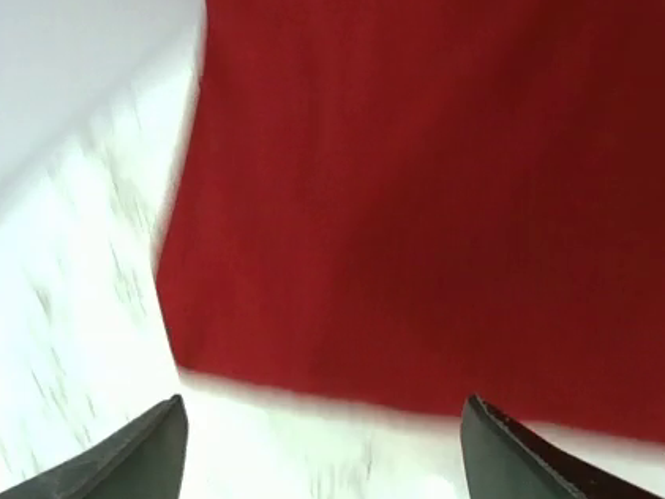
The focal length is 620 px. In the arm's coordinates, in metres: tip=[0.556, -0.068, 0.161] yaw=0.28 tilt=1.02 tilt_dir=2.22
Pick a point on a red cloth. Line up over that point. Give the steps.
Red cloth: pixel (588, 169)
Spot straight below the gripper: (441, 398)
Offset right in the image: about 0.052 m
Offset up in the image: about 0.072 m
Image right, in the arm's axes = (cos(yaw), sin(yaw)) = (cos(0.28), sin(0.28)) = (0.961, 0.276)
Image up, in the arm's axes = (-sin(yaw), cos(yaw)) = (-0.276, 0.961)
Move = offset right * image right + offset up * image up = 0.052 * (0.961, 0.276) + 0.072 * (-0.276, 0.961) = (0.030, 0.084) m
New position = tip + move = (0.556, -0.068) + (0.030, 0.084) = (0.586, 0.016) m
Length of the move = sqrt(0.030^2 + 0.084^2) = 0.089 m
Lined up already (within 0.02 m)? 0.089 >= 0.02, so no
